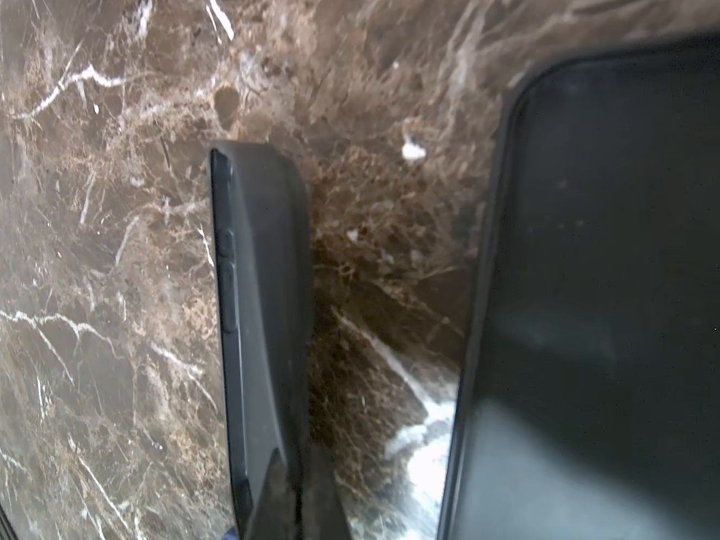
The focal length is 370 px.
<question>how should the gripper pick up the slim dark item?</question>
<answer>Grip gently across its narrow sides.</answer>
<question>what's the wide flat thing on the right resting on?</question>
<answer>It's resting on a brown marbled surface with white veins.</answer>
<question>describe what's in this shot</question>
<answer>A slim dark item stands near the gripper tips on a brown marble-look surface, with a broad black flat object with rounded corners to the right.</answer>
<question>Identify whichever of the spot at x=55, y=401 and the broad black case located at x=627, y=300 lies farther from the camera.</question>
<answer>the spot at x=55, y=401</answer>
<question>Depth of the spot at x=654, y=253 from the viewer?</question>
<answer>3 in</answer>
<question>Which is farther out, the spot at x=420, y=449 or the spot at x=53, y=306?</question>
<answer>the spot at x=53, y=306</answer>
